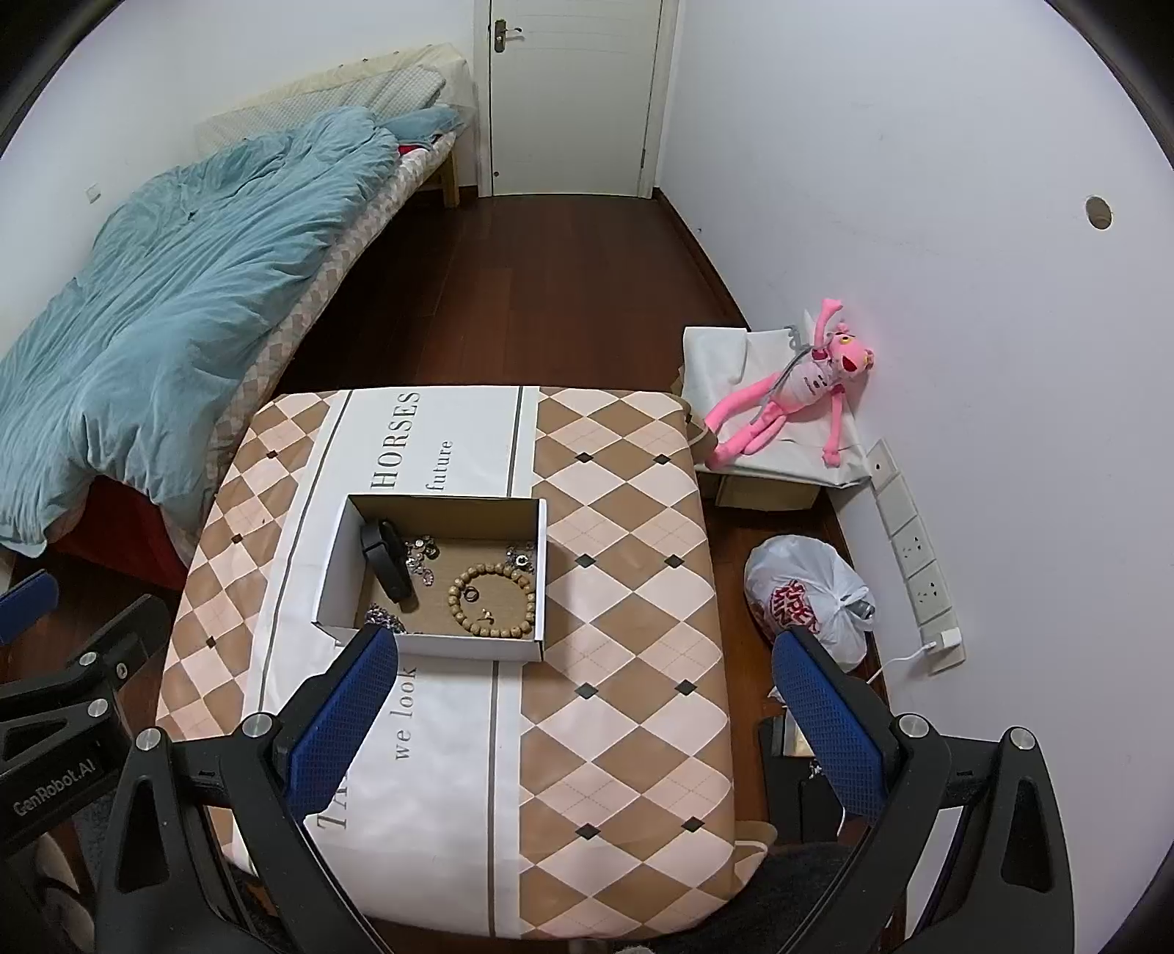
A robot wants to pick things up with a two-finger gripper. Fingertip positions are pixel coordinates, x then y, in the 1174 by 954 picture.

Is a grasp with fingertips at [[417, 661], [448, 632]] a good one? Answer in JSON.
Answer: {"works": false, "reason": "off_balance"}

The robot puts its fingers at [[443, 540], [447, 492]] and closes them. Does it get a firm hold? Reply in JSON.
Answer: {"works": true}

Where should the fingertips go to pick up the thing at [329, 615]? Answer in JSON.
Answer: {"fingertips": [[406, 675], [418, 617]]}

